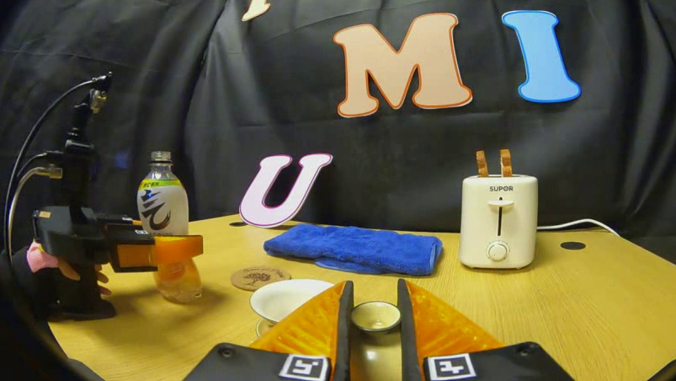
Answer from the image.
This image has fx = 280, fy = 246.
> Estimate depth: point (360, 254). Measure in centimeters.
Point (360, 254) appears at a camera distance of 45.9 cm.
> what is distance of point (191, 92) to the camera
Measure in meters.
The camera sees point (191, 92) at a depth of 1.048 m.
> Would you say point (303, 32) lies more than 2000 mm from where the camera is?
no
